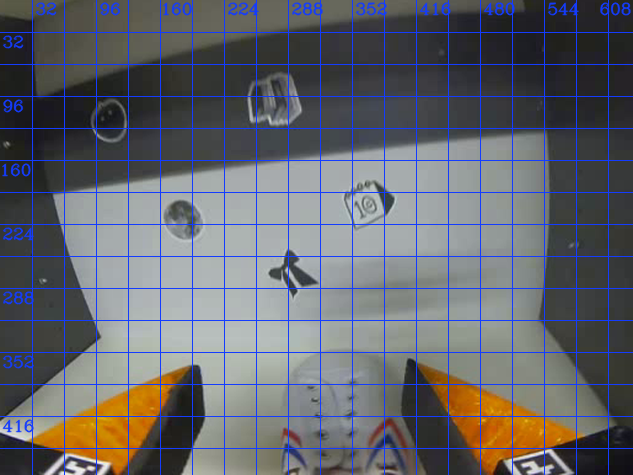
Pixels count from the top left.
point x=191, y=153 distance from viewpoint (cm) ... 31.5
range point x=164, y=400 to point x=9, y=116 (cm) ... 34.7
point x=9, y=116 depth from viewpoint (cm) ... 27.4
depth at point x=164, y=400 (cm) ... 11.8
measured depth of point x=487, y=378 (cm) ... 29.3
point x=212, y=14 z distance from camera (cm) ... 26.8
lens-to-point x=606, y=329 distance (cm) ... 21.3
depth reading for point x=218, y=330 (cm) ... 38.0
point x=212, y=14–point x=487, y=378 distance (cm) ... 41.7
